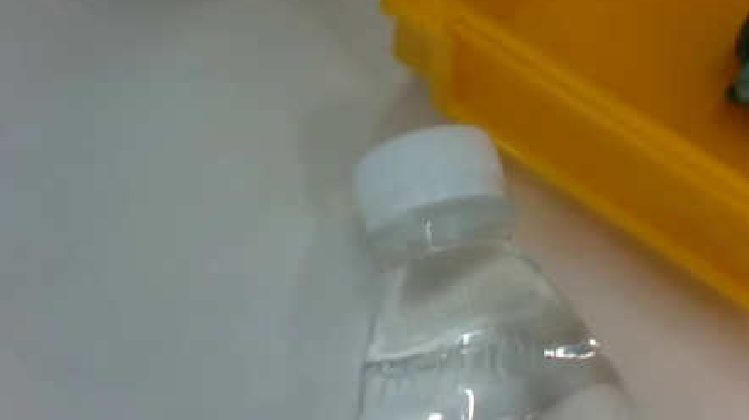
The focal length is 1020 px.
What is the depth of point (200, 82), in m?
0.266
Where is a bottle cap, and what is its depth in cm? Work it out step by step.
Location: (441, 163)
Edge pixels: (356, 191), (497, 154)
Span in the image = sqrt((497 - 356)^2 + (191 - 154)^2) = 146 px
Real span: about 3.2 cm
Depth = focal length * real span / span in the image = 1020 * 3.2 / 146 = 22.4 cm
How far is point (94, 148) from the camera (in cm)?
26.0
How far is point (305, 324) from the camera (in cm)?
24.6
